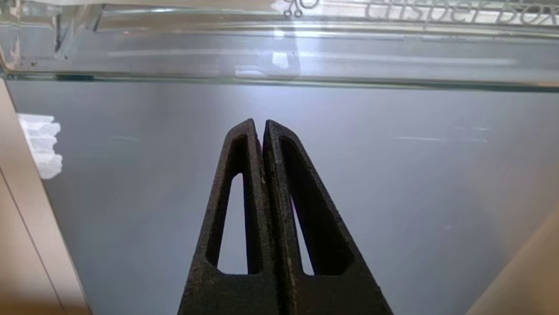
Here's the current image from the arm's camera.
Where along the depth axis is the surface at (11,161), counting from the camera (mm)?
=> 575 mm
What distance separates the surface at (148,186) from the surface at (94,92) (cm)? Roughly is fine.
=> 14 cm
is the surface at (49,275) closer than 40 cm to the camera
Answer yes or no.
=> no
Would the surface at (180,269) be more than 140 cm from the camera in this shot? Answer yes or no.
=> no
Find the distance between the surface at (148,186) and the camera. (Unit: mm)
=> 504 mm
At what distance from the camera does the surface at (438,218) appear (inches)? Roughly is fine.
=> 23 in
